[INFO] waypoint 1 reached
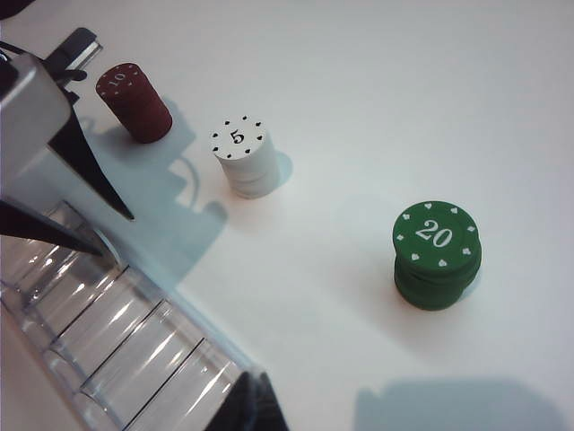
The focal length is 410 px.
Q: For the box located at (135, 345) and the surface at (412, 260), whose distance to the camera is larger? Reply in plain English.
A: The box located at (135, 345) is the farther one.
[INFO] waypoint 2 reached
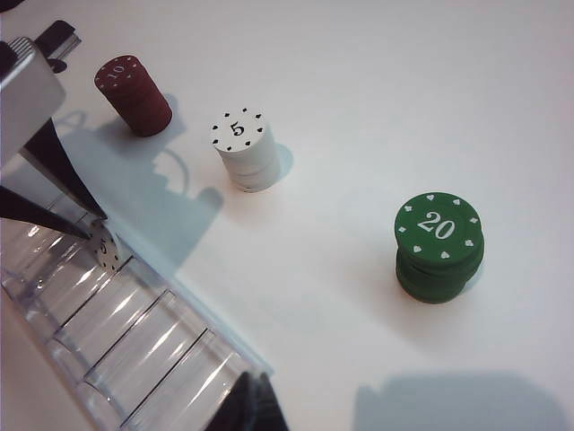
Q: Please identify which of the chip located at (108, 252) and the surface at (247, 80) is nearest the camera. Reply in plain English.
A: That would be the chip located at (108, 252).
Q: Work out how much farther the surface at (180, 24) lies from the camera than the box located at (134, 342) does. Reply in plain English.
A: by 17.5 centimetres
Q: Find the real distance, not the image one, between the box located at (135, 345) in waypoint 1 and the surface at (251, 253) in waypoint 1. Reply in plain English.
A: Close to 9.2 centimetres.
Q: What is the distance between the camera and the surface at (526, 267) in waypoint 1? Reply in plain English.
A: 23.0 centimetres, roughly.
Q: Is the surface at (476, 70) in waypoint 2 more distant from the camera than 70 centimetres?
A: no
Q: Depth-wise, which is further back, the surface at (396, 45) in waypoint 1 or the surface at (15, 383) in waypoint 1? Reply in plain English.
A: The farther one is the surface at (396, 45) in waypoint 1.
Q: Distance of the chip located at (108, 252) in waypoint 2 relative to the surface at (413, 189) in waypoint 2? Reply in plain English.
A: Roughly 21.3 centimetres.
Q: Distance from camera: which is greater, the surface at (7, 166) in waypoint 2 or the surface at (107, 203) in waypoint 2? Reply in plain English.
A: It would be the surface at (7, 166) in waypoint 2.
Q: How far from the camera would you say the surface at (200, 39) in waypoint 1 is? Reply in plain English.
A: 42.3 centimetres from the camera.
